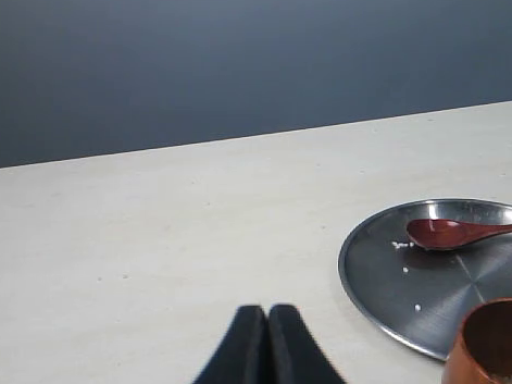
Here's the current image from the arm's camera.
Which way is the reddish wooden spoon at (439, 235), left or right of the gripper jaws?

Right

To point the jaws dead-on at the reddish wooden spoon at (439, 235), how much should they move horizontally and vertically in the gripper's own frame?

Right 14.9 cm and down 11.2 cm

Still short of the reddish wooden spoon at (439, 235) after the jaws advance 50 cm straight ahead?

No

